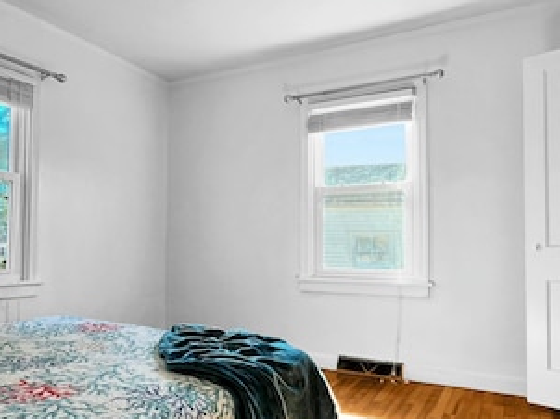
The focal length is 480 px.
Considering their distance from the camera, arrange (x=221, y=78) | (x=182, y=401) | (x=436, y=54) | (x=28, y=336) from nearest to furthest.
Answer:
1. (x=182, y=401)
2. (x=28, y=336)
3. (x=436, y=54)
4. (x=221, y=78)

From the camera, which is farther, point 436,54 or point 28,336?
point 436,54

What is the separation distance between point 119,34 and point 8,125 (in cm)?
108

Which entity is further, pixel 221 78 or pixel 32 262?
pixel 221 78

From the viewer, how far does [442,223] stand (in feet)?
11.6

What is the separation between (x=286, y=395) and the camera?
1550mm

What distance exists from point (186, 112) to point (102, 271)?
1.70m

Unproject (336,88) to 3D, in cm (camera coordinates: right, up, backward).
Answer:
(43, 96, -389)

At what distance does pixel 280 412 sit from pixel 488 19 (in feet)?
10.2

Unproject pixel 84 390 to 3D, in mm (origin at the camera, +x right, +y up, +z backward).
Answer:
(-554, -511, -1282)

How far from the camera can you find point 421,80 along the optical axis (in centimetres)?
362

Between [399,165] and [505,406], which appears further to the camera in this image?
[399,165]

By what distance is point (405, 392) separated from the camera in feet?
10.6

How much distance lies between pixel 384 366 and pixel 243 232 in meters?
1.60

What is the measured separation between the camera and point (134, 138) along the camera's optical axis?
165 inches

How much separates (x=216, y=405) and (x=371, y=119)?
9.51 ft

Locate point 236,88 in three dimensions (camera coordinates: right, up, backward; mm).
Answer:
(-411, 1081, -4329)

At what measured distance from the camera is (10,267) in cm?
309

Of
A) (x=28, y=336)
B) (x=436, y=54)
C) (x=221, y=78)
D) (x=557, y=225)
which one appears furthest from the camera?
(x=221, y=78)

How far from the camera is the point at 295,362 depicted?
167cm

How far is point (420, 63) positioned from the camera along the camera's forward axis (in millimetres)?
3650

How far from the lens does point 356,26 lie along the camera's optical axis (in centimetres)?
360

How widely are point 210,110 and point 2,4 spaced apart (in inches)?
72.2
